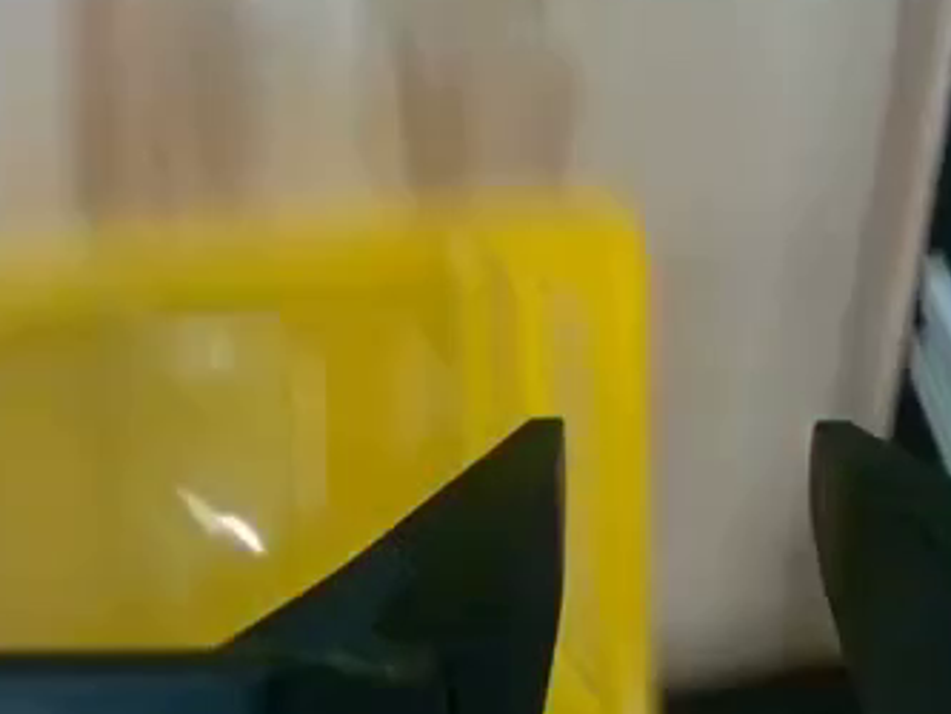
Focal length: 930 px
1. Could you work out how far sideways the hand needs to shift to line up with the yellow basket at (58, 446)?
Left: 0.115 metres.
2. how far ahead along the gripper direction is the yellow basket
0.058 metres.
